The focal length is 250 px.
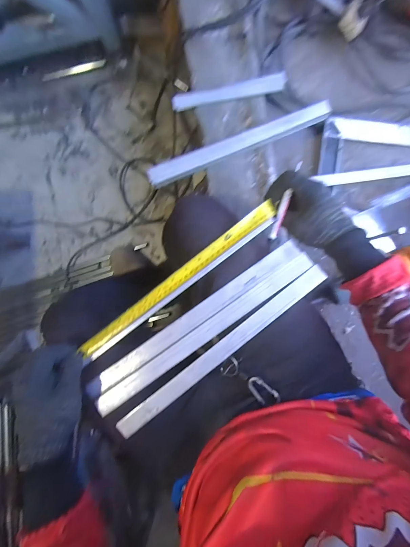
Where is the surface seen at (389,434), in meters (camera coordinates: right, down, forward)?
(0.209, 0.183, 0.283)

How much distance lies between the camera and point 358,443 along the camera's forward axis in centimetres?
26.9

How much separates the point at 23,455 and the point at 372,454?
39.6 cm

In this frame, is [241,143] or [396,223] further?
[396,223]

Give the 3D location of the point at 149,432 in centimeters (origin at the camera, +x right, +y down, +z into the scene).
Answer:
(-8.2, 23.5, 37.0)

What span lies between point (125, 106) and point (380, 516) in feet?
3.802

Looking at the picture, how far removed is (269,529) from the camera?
0.227m

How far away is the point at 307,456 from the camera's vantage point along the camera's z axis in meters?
0.247

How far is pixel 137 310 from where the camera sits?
37.9 cm

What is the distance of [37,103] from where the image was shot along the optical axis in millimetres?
933

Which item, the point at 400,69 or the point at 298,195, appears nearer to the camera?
the point at 298,195

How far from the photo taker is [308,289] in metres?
0.360

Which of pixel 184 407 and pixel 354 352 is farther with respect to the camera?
pixel 354 352

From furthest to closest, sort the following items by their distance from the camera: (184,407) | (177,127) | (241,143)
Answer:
(177,127), (241,143), (184,407)

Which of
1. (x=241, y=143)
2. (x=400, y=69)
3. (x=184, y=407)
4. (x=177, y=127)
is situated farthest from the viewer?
(x=177, y=127)

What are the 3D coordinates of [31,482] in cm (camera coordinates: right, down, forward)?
(-20.3, 24.4, 29.2)

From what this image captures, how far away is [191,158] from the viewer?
19.84 inches

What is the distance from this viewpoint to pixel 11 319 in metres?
1.000

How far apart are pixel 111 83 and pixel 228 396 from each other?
1119mm

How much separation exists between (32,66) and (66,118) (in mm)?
203

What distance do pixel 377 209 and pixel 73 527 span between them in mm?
772

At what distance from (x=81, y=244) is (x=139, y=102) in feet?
1.849

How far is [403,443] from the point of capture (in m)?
0.281
